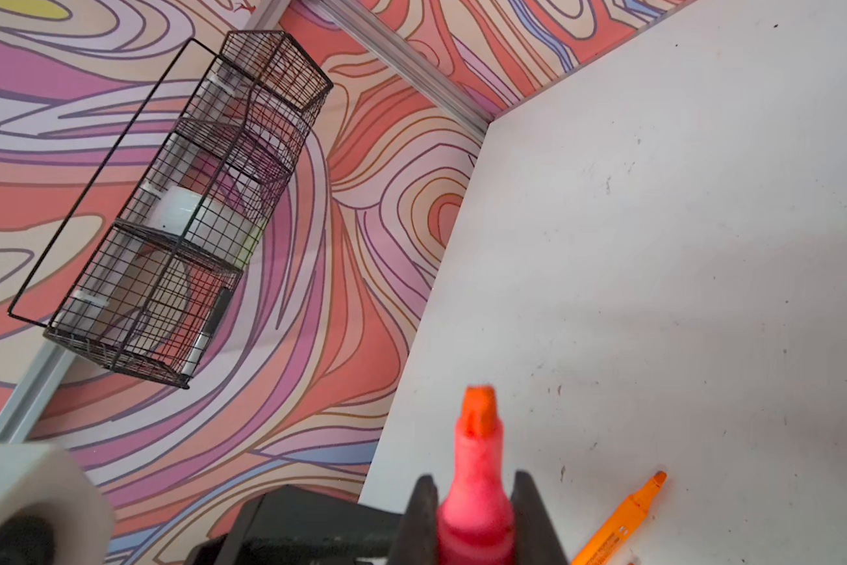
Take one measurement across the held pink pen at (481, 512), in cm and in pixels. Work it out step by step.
True span ≈ 1.3 cm
Edge pixels: (438, 512), (514, 513)
Apparent span = √((514 − 438)² + (513 − 512)²) = 76 px
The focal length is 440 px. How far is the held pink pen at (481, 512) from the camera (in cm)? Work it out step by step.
Distance = focal length × true span ÷ apparent span = 440 × 1.3 ÷ 76 = 7.5 cm
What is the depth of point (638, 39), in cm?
52.7
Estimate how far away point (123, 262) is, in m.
0.497
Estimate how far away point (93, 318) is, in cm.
47.3
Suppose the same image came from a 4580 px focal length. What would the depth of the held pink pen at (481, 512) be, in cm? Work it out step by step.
Distance = focal length × true span ÷ apparent span = 4580 × 1.3 ÷ 76 = 78.3 cm
